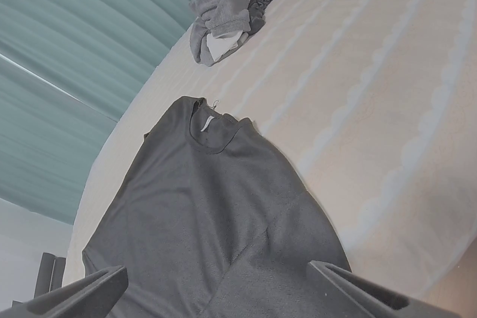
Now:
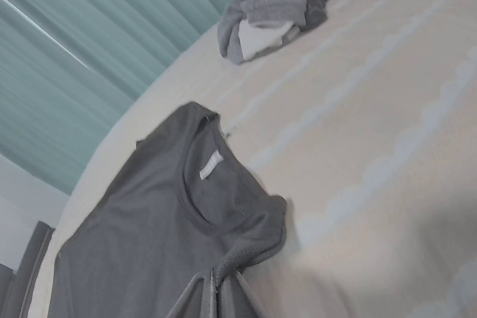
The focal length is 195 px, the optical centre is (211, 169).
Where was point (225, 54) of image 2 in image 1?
[199, 61]
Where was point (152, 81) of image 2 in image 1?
[131, 97]
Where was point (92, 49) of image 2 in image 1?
[71, 77]
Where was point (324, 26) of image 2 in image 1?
[263, 29]
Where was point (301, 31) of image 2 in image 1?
[249, 35]
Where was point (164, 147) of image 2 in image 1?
[169, 131]
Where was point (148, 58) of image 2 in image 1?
[124, 77]
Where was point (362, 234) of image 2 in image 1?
[288, 119]
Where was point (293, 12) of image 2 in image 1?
[242, 24]
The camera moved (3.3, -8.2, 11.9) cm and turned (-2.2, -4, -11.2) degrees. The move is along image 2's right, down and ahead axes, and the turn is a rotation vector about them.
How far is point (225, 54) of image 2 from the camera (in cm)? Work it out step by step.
Match in image 1: (199, 61)
Lens distortion: too large to triangulate
Estimated depth ≈ 38.5 cm
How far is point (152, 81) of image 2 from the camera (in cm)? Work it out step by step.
Match in image 1: (131, 97)
Lens distortion: too large to triangulate
Estimated depth ≈ 147.7 cm
